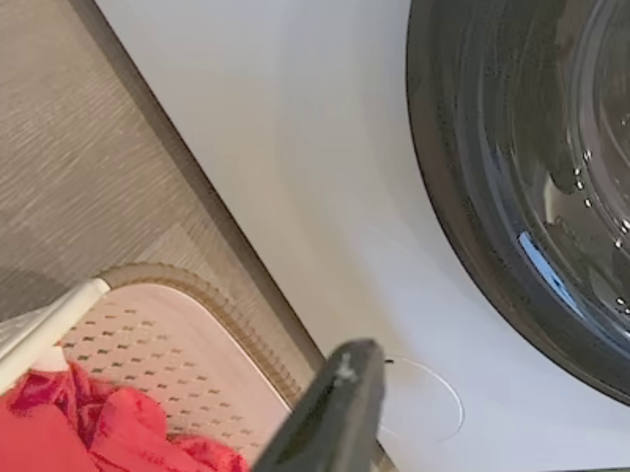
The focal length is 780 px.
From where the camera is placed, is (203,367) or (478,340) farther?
(478,340)

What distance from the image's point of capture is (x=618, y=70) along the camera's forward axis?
1.472 feet

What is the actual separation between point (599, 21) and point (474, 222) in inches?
6.04

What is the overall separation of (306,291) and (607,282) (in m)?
0.273

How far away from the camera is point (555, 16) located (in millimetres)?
432

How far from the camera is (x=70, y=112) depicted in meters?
0.613

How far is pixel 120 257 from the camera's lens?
62.0 centimetres

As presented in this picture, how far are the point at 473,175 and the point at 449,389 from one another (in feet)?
0.815

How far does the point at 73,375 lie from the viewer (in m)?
0.530

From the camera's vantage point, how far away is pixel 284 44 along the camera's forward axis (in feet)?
1.792

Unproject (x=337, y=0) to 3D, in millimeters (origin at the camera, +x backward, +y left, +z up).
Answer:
(-506, -15, 148)

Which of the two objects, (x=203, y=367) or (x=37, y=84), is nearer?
(x=203, y=367)

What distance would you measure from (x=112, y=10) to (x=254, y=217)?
0.177 meters

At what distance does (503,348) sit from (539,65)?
25.1 centimetres

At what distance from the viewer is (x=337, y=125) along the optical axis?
1.845ft

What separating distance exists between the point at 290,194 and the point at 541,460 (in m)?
0.324

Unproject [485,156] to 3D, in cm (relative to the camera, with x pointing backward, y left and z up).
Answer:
(-48.1, -10.4, 5.1)

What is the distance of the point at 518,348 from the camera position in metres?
0.598

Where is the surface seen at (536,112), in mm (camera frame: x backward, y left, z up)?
(-463, -132, 77)

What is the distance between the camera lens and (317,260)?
0.652 m
